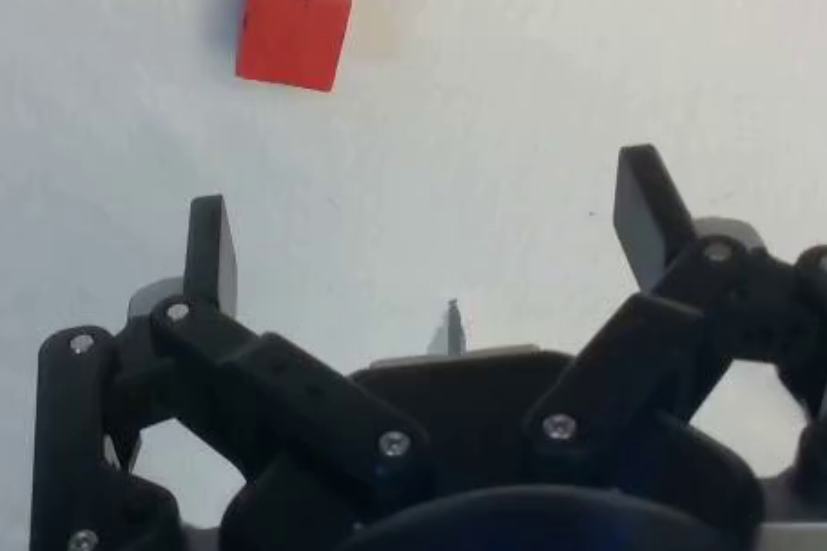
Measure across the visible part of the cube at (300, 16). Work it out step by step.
Physical size ≈ 5.1 cm
Edge pixels: (238, 7), (346, 24)
Size in the image = √((346 - 238)² + (24 - 7)²) = 109 px
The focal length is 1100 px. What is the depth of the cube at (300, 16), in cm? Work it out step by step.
Distance = focal length × physical size / size in the image = 1100 × 5.1 / 109 = 51.5 cm
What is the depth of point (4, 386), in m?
0.772
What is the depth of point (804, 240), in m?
0.669
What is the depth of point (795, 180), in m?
0.639
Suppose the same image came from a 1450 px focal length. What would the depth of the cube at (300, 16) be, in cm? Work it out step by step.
Distance = focal length × physical size / size in the image = 1450 × 5.1 / 109 = 67.8 cm
